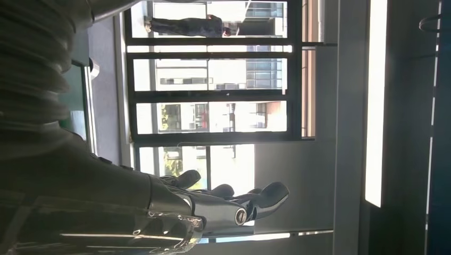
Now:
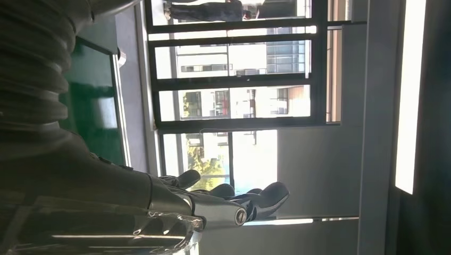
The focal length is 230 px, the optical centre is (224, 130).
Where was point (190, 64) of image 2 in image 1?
[170, 76]
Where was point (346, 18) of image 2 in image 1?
[319, 40]
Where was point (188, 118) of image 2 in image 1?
[166, 131]
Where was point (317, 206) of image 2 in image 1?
[294, 219]
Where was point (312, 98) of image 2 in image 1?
[288, 113]
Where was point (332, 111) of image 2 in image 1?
[307, 127]
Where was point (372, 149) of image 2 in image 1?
[344, 163]
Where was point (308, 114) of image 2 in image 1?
[285, 129]
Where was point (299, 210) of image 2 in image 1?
[277, 223]
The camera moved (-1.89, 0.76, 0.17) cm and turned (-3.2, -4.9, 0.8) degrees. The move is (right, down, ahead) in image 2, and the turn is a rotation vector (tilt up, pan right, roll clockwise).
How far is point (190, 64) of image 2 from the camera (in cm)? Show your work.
Match in image 1: (170, 76)
Lens distortion: small
Corrected for the turn = (170, 76) rotated by (3.2, 4.9, -0.8) degrees = (189, 64)
Disparity in x = 189 - 190 = -1 px, too small to triangulate
Estimated depth ≈ 255.4 cm
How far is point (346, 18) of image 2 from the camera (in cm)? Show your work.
Match in image 1: (319, 40)
Lens distortion: small
Corrected for the turn = (319, 40) rotated by (3.2, 4.9, -0.8) degrees = (344, 19)
Disparity in x = 344 - 346 = -2 px, too small to triangulate
Estimated depth ≈ 234.0 cm
